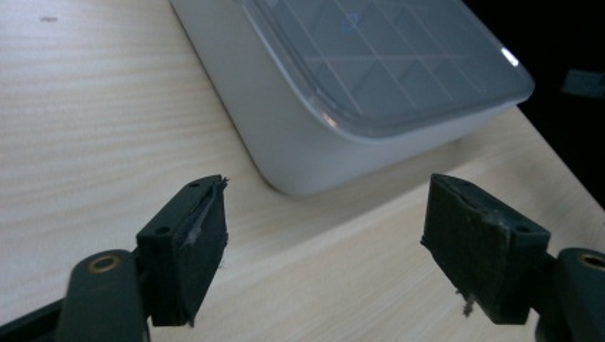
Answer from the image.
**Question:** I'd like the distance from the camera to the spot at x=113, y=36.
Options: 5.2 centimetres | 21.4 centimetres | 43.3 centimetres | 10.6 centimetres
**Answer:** 21.4 centimetres

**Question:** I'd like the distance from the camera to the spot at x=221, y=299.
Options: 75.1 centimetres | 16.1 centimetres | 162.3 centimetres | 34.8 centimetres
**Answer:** 16.1 centimetres

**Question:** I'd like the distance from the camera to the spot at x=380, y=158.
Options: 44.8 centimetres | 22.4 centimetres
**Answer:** 22.4 centimetres

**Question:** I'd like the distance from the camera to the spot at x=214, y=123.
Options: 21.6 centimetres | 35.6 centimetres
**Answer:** 21.6 centimetres

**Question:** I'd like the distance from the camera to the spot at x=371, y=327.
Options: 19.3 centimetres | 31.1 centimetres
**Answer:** 19.3 centimetres

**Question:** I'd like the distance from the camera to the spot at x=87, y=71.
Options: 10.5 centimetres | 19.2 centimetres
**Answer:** 19.2 centimetres

